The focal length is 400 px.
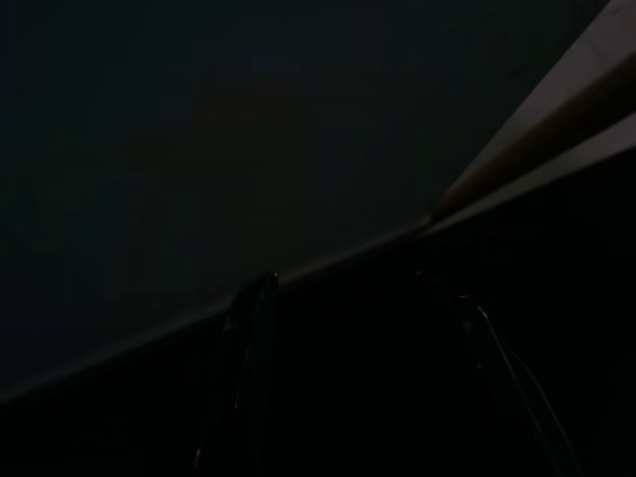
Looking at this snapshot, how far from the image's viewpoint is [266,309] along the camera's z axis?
3.87 inches

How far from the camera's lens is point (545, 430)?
0.07 m

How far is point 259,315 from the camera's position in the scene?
0.300 ft

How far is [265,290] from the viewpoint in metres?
0.10

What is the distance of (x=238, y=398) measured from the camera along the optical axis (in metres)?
0.07

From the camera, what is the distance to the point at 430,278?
0.11m
